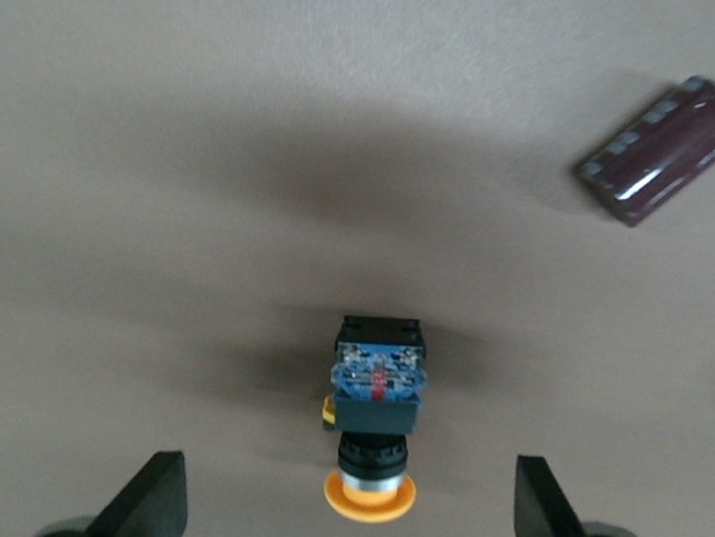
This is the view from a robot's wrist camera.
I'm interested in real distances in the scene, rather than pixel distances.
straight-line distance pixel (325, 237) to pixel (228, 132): 55 mm
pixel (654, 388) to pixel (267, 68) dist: 212 mm
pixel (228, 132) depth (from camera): 220 mm
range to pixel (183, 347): 248 mm
